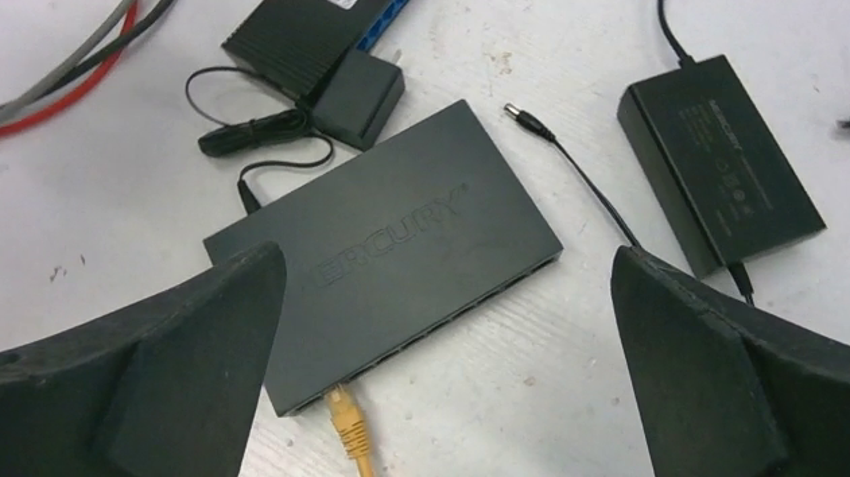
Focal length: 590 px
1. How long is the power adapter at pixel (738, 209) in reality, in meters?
The estimated length of the power adapter at pixel (738, 209) is 0.102 m.
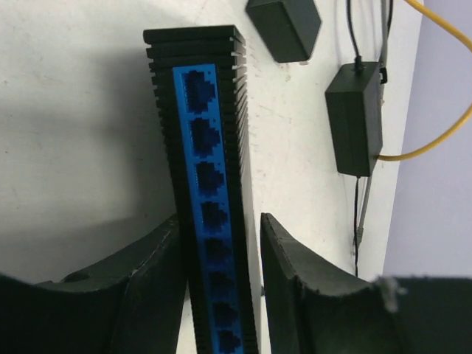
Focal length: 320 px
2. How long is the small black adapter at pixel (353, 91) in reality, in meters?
The estimated length of the small black adapter at pixel (353, 91) is 0.117 m.
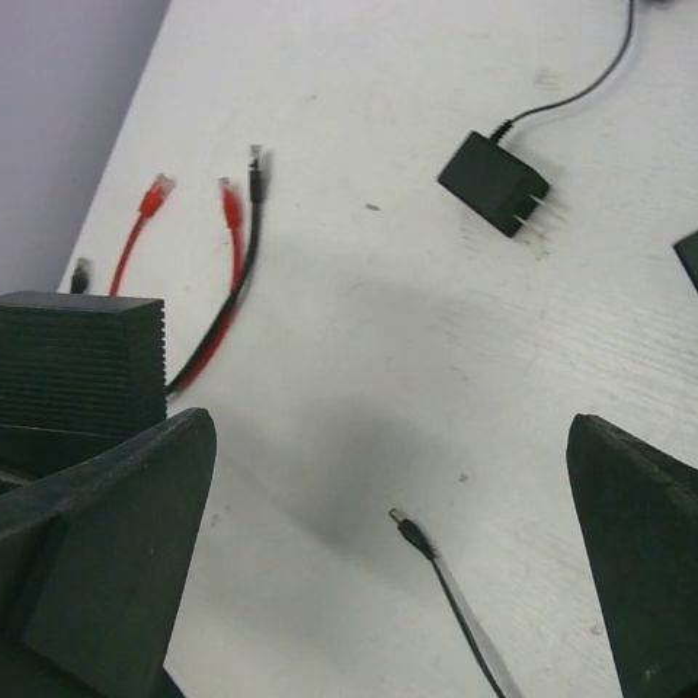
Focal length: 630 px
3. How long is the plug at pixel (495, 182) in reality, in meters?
The estimated length of the plug at pixel (495, 182) is 0.052 m.
